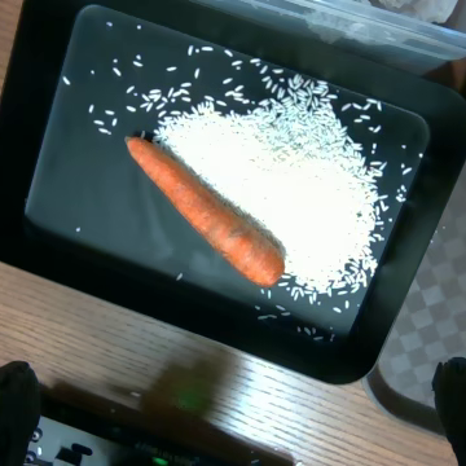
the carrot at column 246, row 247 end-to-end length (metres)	0.137
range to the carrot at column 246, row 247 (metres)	0.267
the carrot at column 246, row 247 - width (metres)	0.024
